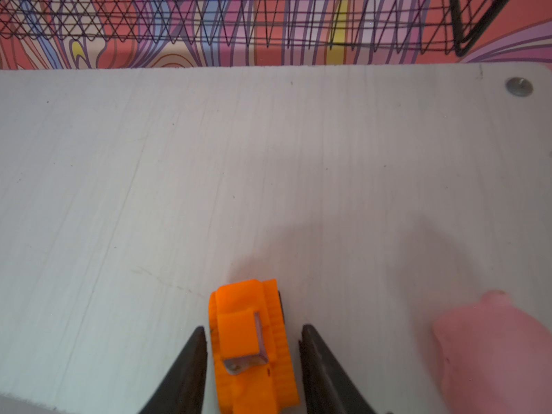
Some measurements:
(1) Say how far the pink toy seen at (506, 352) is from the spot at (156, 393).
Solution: 10.2 centimeters
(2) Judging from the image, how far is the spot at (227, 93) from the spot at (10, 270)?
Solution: 16.7 centimeters
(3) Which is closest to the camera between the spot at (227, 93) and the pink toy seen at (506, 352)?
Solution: the pink toy seen at (506, 352)
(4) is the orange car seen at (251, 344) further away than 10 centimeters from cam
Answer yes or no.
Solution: no
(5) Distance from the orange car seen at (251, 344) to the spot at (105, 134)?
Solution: 16.4 centimeters
